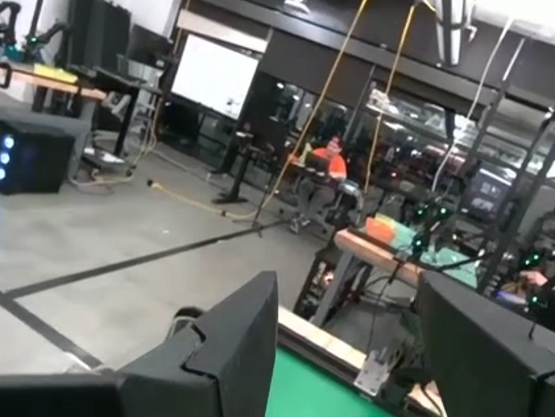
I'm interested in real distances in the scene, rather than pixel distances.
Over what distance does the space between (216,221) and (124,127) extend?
1.545 meters

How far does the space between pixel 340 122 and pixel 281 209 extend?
1.308 metres

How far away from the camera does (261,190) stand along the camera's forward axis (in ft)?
18.554

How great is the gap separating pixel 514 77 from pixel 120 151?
4510mm

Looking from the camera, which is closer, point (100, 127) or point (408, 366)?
point (408, 366)

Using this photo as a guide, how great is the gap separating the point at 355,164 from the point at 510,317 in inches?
204.66

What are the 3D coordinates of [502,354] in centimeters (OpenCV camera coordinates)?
(3.6, 2.3, 6.4)

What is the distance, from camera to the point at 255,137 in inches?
180.57

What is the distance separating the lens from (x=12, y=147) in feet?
9.790

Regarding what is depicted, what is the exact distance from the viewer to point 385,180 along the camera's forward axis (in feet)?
16.664

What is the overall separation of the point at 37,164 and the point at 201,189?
2.060 metres

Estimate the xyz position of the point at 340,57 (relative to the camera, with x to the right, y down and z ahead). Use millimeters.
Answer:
(783, -1851, 5220)

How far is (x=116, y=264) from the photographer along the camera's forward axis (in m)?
2.729

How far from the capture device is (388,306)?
3.117 m

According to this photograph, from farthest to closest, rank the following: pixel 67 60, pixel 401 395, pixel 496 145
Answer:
pixel 496 145
pixel 67 60
pixel 401 395

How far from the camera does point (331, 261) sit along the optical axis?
291.7 cm

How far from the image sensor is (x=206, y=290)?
2848mm

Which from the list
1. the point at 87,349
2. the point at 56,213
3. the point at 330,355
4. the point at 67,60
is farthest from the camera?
the point at 67,60

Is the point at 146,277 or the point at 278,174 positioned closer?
the point at 146,277

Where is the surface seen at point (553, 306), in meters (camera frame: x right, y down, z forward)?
(1.392, 0.496, 2.037)

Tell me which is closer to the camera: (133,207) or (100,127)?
(133,207)

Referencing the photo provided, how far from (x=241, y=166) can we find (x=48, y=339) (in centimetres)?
330.2

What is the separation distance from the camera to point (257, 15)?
5.500 meters
